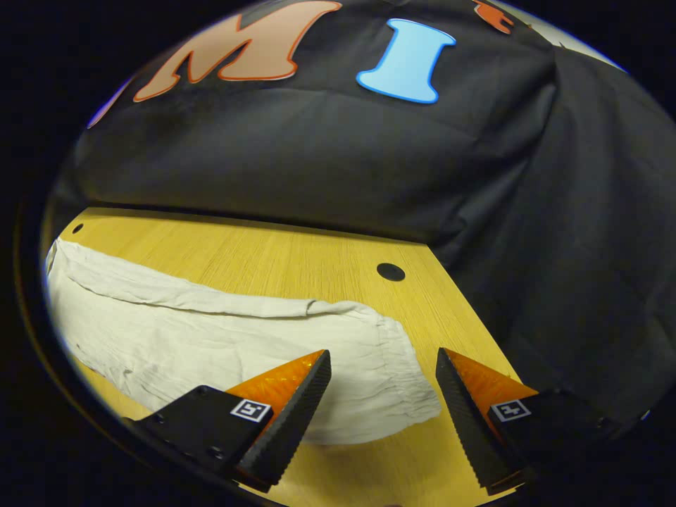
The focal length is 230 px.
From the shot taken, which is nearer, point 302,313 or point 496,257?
point 302,313

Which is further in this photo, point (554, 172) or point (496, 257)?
point (496, 257)

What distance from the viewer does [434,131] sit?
0.327m

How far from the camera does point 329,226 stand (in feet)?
1.520

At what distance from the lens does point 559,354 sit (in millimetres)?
279

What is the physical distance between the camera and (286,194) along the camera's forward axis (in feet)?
1.340

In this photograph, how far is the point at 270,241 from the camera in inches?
15.74

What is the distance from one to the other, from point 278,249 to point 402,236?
274mm

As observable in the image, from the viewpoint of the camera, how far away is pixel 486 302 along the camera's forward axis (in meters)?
0.516

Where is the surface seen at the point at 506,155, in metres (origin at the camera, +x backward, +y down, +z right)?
(-0.345, -0.254, 0.352)

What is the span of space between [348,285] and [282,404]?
26.0cm

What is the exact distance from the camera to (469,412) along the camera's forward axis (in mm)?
58

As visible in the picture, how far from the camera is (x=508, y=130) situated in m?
0.306

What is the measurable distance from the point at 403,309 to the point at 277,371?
9.14 inches

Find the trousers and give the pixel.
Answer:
(214, 345)

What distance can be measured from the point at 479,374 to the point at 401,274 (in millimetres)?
299

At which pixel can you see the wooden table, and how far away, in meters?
[249,246], 0.371 meters

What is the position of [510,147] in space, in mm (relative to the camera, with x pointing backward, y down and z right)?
(-331, -273, 356)

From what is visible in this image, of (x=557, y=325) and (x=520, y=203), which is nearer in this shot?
(x=557, y=325)
